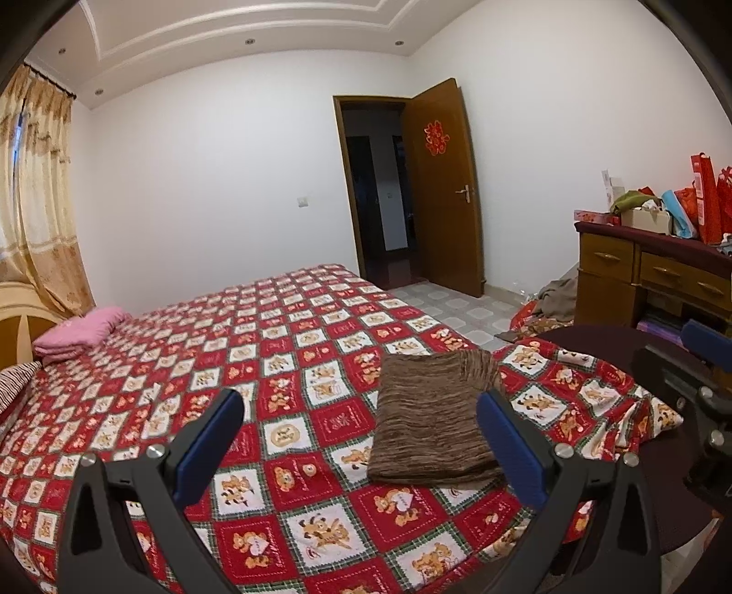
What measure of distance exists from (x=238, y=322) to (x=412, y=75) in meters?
2.823

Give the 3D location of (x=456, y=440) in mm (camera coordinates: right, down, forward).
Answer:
(133, 169, 338)

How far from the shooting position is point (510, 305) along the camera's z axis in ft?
6.752

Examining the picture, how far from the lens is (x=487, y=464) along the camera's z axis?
291 mm

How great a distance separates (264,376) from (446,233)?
232.6 cm

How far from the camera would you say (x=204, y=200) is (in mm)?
1820

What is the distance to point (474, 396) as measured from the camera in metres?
0.395

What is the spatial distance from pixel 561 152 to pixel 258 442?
1.984 m

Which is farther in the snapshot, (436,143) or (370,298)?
(436,143)

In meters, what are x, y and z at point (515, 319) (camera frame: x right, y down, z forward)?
(1.027, 0.030, 1.644)

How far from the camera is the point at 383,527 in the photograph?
264 mm

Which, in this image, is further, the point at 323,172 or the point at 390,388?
the point at 323,172

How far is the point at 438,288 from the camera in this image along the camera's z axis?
2.762 m

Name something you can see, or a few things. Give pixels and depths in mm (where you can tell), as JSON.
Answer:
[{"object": "brown striped garment", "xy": [435, 421], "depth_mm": 376}, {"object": "red checked cover", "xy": [283, 347], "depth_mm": 707}, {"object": "pink folded cloth", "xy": [82, 329]}]

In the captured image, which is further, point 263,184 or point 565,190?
point 263,184

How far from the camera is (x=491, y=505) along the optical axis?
0.255 m

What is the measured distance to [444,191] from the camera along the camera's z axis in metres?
2.263

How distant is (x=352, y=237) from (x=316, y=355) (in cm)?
194.1
